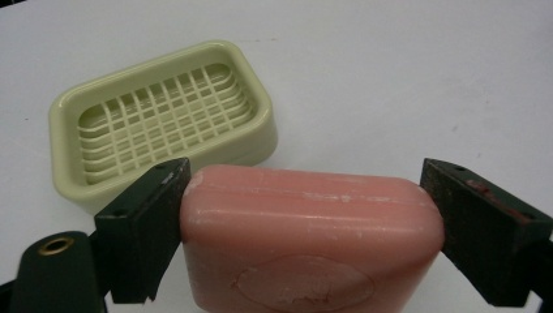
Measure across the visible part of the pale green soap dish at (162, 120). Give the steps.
Physical span ≈ 12.1 cm
Edge pixels: (51, 158), (265, 92)
Span in pixels = sqrt((265 - 51)^2 + (158 - 92)^2) = 224 px
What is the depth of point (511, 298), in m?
0.065
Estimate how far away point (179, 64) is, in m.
0.188
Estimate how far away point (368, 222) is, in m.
0.072
